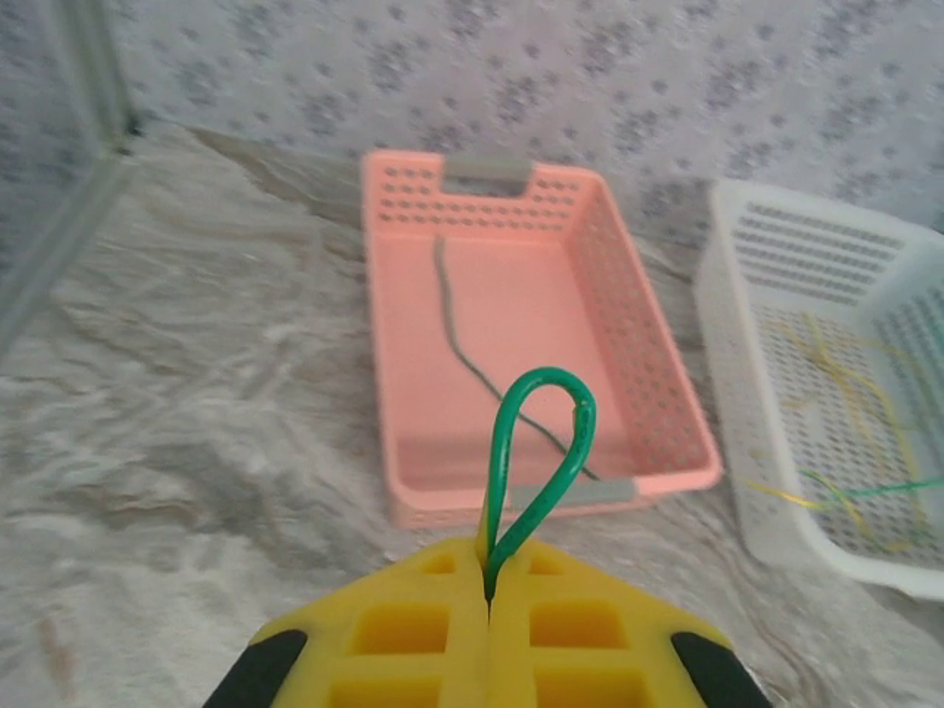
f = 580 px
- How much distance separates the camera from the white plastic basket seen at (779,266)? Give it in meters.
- 0.568 m
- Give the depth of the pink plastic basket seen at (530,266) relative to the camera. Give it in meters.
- 0.540 m
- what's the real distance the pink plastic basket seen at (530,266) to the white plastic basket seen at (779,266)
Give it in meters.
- 0.251 m
